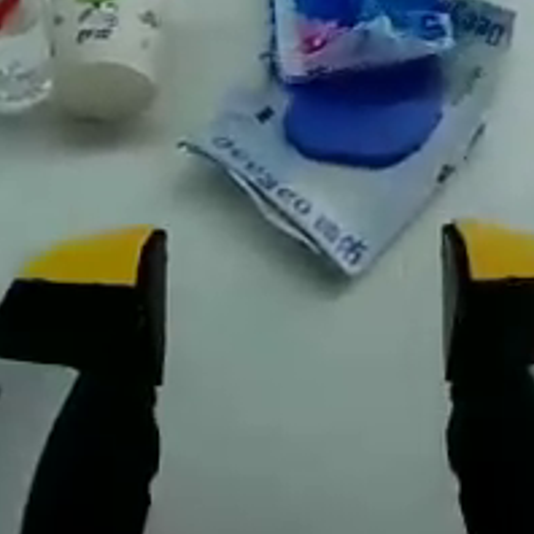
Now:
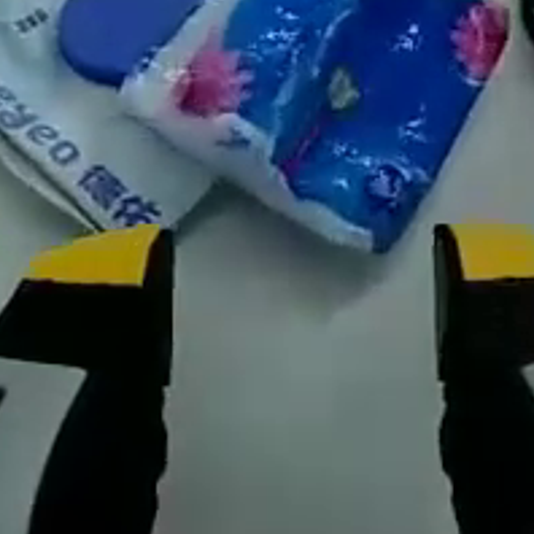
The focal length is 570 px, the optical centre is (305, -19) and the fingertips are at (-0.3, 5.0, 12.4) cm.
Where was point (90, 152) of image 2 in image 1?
[317, 206]
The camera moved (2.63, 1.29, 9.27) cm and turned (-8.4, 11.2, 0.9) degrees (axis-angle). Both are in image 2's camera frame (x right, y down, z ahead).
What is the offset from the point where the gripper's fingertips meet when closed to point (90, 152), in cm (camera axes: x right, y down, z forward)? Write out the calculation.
Same point in image 1: (317, 206)
Lens distortion: too large to triangulate
Estimated depth ≈ 17.0 cm
Right of the camera ≈ -7.0 cm
Down from the camera ≈ 5.6 cm
From the fingertips = (right, down, depth) - fingertips = (-7.0, 5.6, 17.0) - (-0.3, 5.0, 12.4) = (-6.7, 0.6, 4.6) cm
Between the fingers? no
